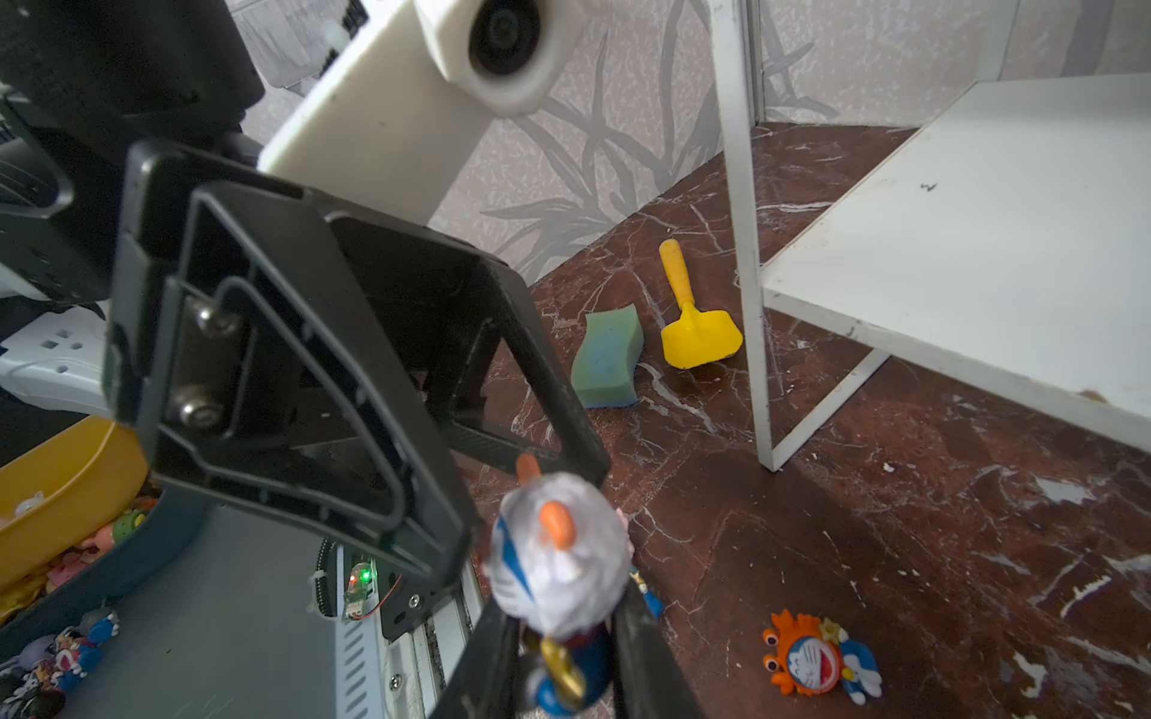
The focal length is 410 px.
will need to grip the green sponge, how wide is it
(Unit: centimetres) I'd estimate 6.3 cm.
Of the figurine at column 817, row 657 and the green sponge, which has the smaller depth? The figurine.
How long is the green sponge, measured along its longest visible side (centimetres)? Estimated 10.8 cm.
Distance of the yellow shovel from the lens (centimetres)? Around 40.9 cm.
